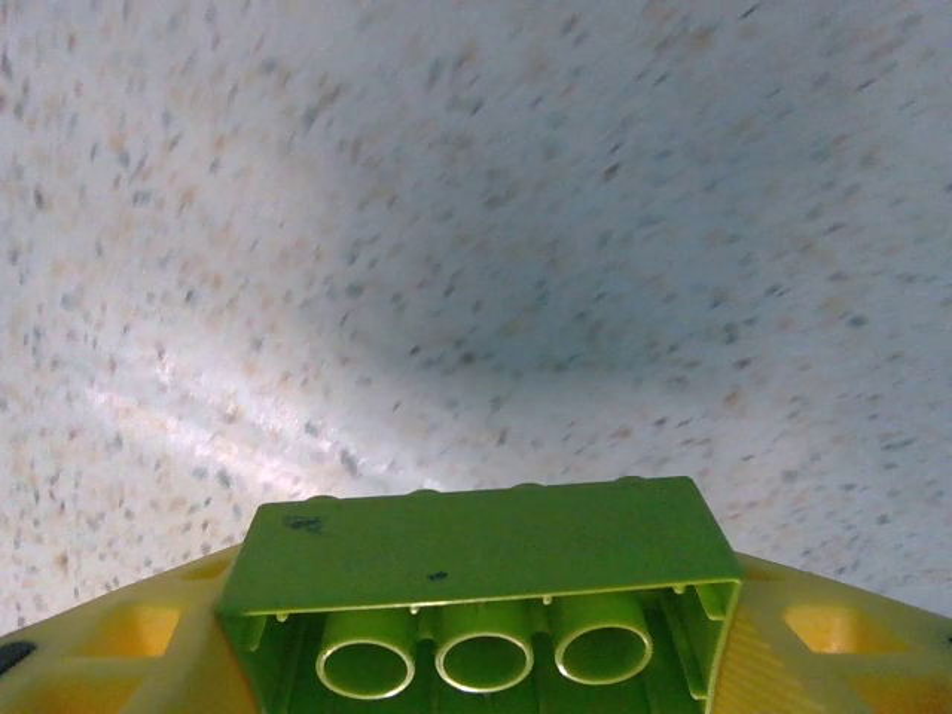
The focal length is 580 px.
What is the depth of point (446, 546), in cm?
7.6
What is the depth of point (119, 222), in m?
0.124
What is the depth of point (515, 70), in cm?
11.4
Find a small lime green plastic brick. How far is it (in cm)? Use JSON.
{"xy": [576, 598], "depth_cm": 7.6}
